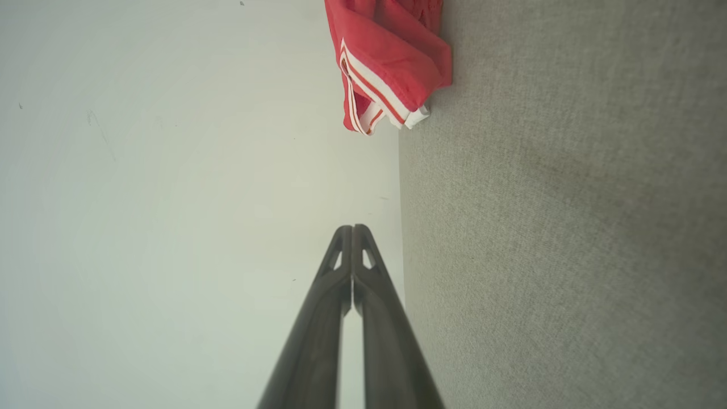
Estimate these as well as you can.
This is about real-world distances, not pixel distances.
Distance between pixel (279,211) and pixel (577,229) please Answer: 527 millimeters
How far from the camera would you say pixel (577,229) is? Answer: 124 millimeters
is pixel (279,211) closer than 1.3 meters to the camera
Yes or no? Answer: Yes
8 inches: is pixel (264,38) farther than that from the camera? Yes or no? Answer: Yes
